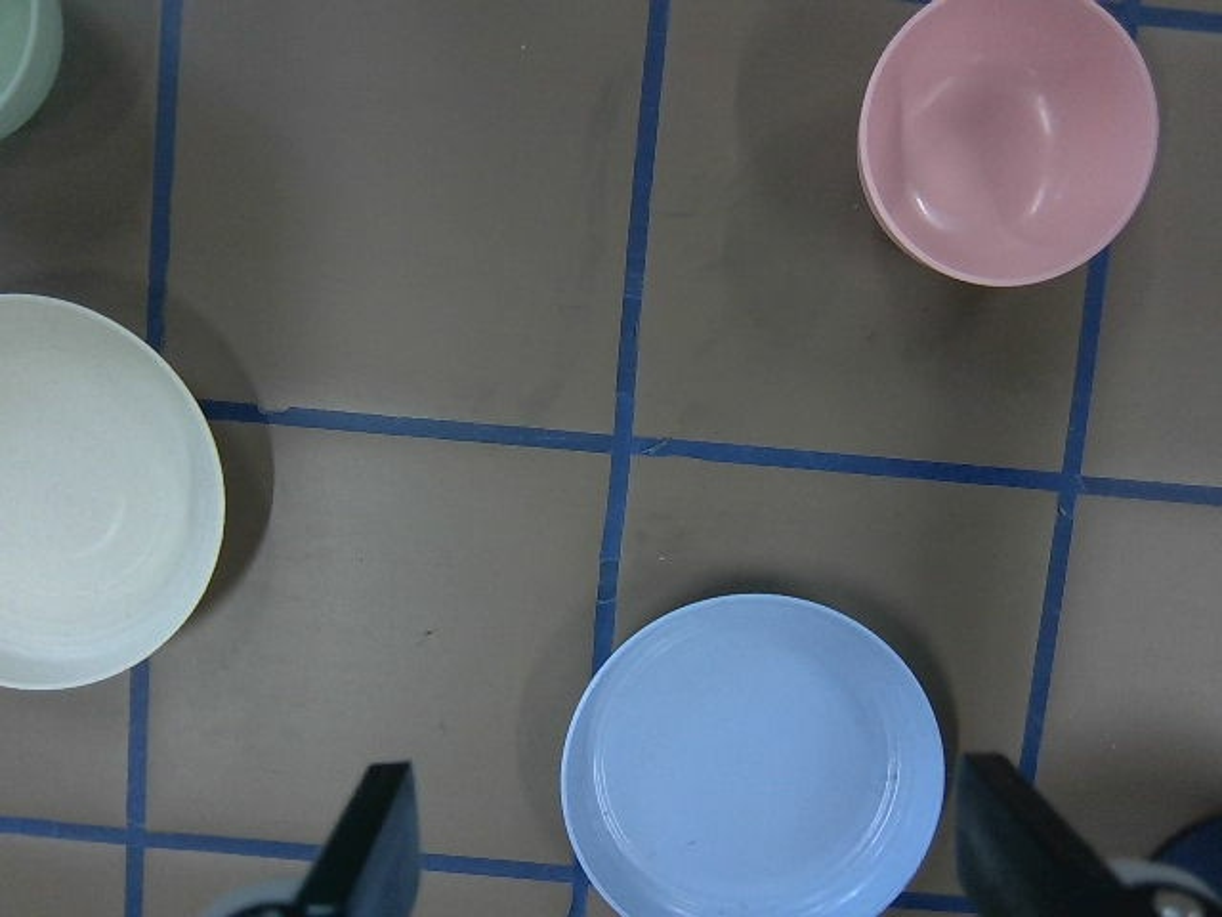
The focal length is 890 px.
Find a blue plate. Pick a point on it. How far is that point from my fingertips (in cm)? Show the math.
Where the fingertips would meet: at (680, 778), depth ≈ 16.0 cm
Blue plate: at (755, 759), depth ≈ 48.2 cm
Ahead = object depth - fingertip depth = 48.2 - 16.0 = 32.2 cm
Right of the fingertips ≈ 6.4 cm
Down from the fingertips ≈ 10.6 cm
Straight-line distance = √(ahead² + right² + down²) = √(32.2² + 6.4² + 10.6²) = 34.5 cm
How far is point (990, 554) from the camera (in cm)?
47.5
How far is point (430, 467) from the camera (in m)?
0.47
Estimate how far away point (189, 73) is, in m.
0.45
